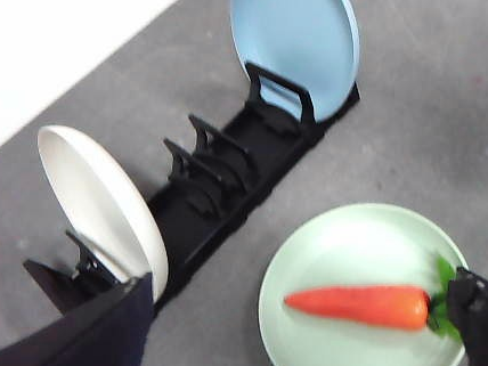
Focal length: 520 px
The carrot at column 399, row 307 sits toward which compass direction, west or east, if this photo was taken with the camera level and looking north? east
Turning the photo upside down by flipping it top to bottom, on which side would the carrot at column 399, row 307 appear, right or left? right
